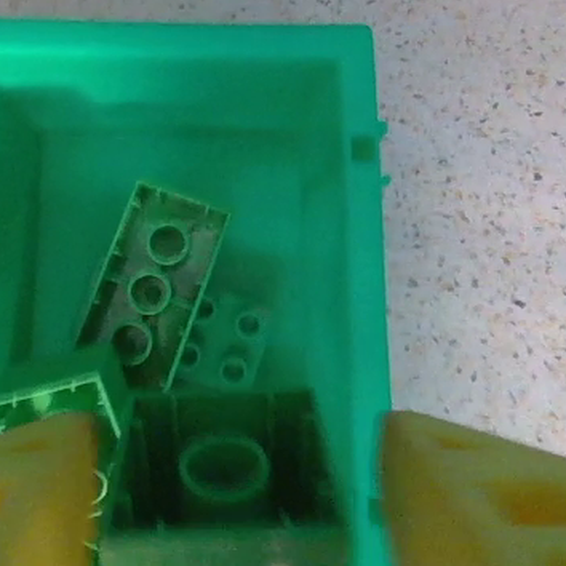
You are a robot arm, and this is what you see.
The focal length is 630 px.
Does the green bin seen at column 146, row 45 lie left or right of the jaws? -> Easy: left.
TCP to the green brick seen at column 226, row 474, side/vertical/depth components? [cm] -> 0.2 cm left, 0.3 cm down and 0.3 cm back in the hand's frame.
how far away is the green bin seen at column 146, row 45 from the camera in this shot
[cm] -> Roughly 16.7 cm from the viewpoint.
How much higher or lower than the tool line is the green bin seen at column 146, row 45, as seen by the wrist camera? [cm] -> Around 3.8 cm up, I think.
